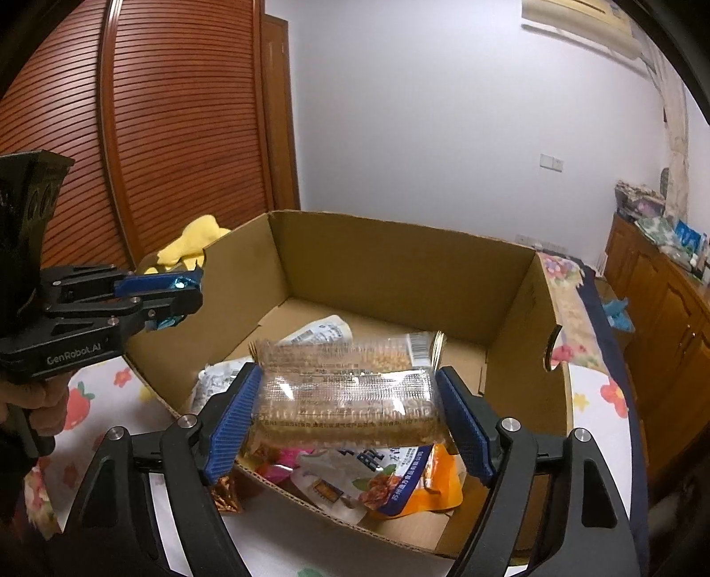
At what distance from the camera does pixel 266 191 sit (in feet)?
3.83

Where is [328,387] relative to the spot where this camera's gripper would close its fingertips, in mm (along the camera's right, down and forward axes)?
(-9, 0, -27)

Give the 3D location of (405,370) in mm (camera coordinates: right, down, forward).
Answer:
(22, 30, 101)

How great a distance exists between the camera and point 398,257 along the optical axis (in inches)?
10.76

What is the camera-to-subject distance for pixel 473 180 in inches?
63.73

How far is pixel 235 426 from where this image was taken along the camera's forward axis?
77 millimetres

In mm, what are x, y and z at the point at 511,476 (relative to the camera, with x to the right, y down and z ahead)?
(40, 45, 47)

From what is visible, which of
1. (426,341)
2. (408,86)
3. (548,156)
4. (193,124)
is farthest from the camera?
(408,86)

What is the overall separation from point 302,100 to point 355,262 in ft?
7.03

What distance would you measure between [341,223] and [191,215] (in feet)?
2.68

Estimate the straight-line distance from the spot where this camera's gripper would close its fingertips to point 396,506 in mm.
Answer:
101

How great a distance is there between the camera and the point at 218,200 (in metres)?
0.94

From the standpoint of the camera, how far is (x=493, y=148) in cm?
142.9

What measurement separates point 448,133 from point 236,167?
1370 millimetres

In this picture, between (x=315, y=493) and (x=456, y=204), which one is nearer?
(x=315, y=493)

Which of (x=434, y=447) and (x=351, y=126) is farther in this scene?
(x=351, y=126)

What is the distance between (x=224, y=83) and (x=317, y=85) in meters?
1.23

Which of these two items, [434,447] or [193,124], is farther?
[193,124]

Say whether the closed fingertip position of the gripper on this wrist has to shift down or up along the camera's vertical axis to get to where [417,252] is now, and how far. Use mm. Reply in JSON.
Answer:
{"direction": "up", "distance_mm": 77}

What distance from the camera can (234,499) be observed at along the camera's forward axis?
14.8cm

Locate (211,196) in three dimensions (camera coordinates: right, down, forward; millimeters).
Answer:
(-521, -371, 903)

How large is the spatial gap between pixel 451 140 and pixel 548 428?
1904 millimetres

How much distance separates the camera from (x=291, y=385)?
0.10m

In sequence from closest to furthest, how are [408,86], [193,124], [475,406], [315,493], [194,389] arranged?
[475,406], [315,493], [194,389], [193,124], [408,86]

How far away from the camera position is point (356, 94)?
1.60m

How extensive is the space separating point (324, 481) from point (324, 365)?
110mm

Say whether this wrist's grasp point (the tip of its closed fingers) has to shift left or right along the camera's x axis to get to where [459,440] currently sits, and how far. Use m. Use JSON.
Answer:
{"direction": "right", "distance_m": 0.036}
